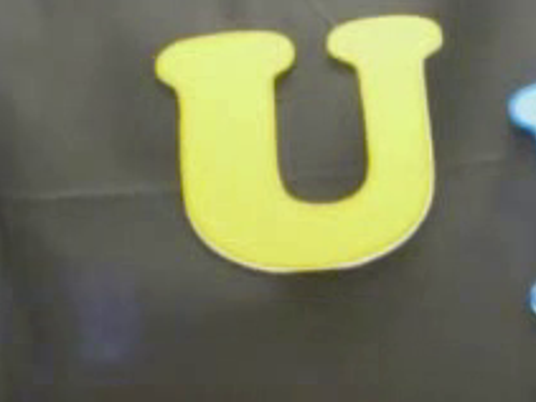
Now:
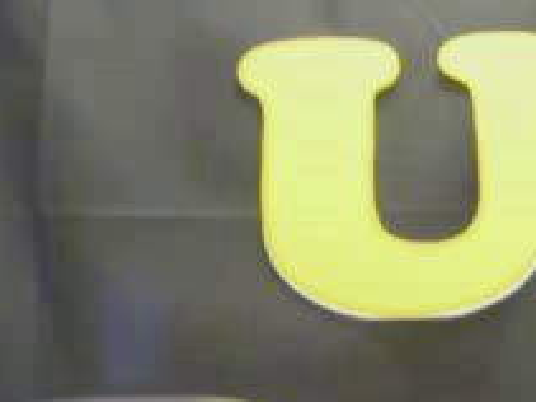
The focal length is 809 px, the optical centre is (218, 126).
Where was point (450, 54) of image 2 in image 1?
[338, 39]
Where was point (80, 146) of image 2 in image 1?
[26, 140]
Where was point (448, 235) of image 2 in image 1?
[344, 197]
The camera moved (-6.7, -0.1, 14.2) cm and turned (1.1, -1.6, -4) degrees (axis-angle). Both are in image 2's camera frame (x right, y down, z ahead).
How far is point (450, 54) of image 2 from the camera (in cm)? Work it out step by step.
Same point in image 1: (338, 39)
Lens distortion: too large to triangulate
Estimated depth ≈ 84.6 cm
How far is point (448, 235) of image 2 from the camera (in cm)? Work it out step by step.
Same point in image 1: (344, 197)
Lens distortion: too large to triangulate
Estimated depth ≈ 80.0 cm
